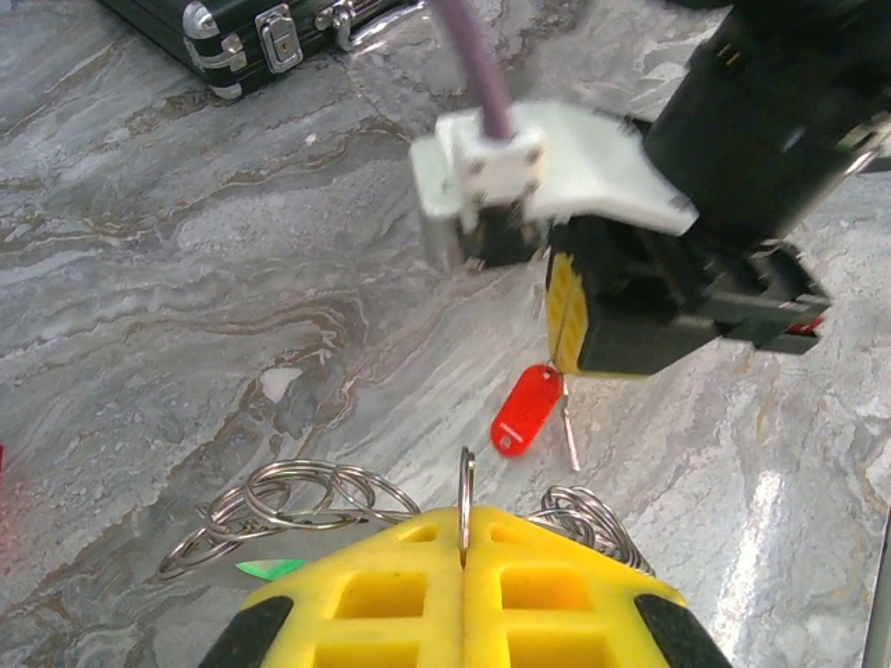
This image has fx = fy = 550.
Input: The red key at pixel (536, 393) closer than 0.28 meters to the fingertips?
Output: yes
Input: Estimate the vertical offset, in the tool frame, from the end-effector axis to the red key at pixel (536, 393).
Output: down by 0.065 meters
